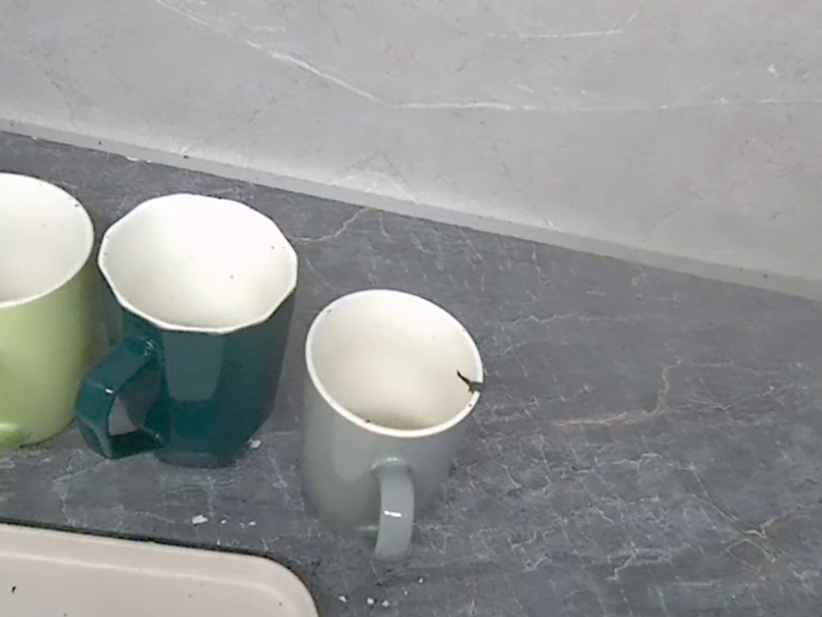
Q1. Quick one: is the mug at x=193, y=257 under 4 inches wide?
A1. yep

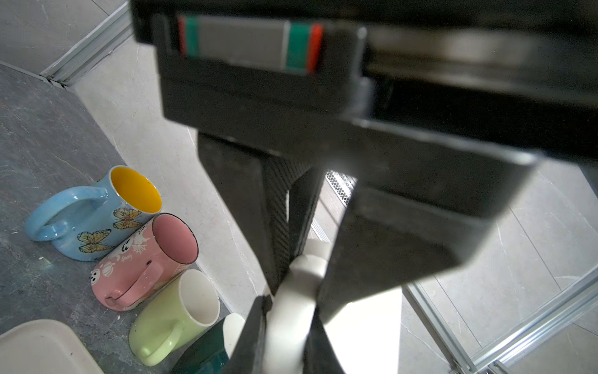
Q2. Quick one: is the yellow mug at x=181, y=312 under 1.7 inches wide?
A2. nope

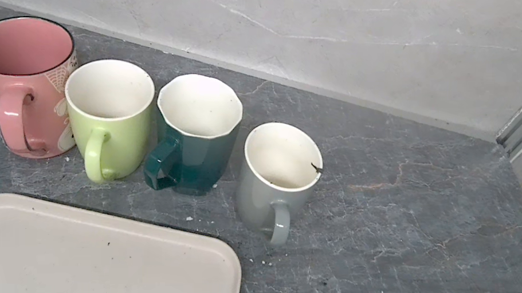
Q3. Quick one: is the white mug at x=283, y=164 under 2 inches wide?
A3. nope

